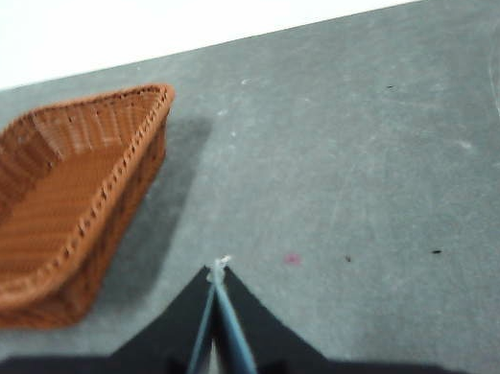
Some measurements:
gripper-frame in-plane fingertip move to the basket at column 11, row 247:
7 inches to the left; 4 inches down.
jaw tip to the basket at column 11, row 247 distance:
12 inches.
